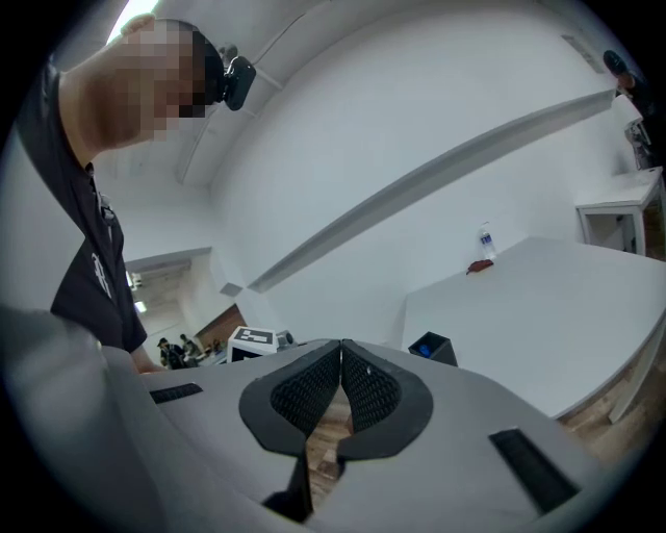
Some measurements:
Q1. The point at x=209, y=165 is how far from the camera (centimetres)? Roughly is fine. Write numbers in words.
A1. one hundred thirty-seven centimetres

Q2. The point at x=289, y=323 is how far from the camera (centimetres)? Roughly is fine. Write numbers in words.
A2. one hundred fifty-four centimetres

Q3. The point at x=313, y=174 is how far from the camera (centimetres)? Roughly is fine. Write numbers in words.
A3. ninety-nine centimetres

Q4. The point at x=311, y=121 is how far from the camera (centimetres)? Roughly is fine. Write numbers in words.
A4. ninety-one centimetres

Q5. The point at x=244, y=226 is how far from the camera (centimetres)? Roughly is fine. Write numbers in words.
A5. one hundred forty centimetres

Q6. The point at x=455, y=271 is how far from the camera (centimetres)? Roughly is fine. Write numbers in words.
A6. eighty-seven centimetres

